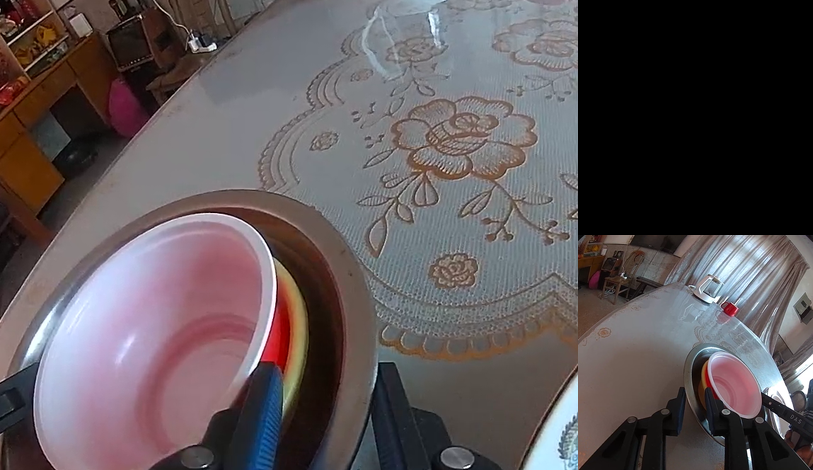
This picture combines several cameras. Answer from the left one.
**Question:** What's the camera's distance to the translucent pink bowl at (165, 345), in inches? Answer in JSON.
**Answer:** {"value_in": 7.3}

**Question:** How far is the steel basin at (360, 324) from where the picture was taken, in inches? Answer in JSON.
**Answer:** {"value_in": 4.8}

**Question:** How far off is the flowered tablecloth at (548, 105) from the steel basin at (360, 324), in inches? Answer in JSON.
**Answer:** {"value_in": 8.4}

